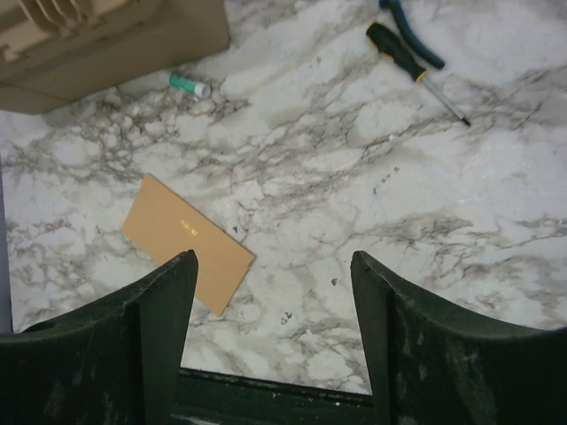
The gripper's remaining advance to be level with the yellow-and-black screwdriver at (x=386, y=42) is 0.311m.
With respect to the gripper tips, the lateral displacement of the yellow-and-black screwdriver at (x=386, y=42) is 0.119m to the right.
